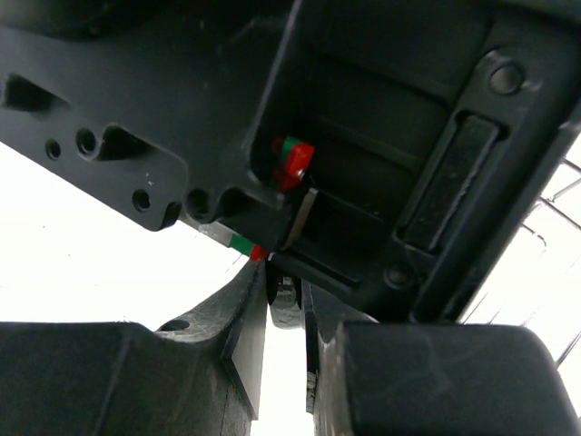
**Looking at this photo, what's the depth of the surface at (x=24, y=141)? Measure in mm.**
It's roughly 61 mm from the lens.

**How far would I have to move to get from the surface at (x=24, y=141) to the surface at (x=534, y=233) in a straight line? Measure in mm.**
Roughly 248 mm in a straight line.

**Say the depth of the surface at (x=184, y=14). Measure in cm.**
It's about 4.0 cm away.

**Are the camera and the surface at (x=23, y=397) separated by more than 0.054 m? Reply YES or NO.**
NO

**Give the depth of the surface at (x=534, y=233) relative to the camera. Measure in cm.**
It's 21.5 cm away.

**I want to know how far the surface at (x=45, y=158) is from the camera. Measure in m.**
Looks like 0.060 m.

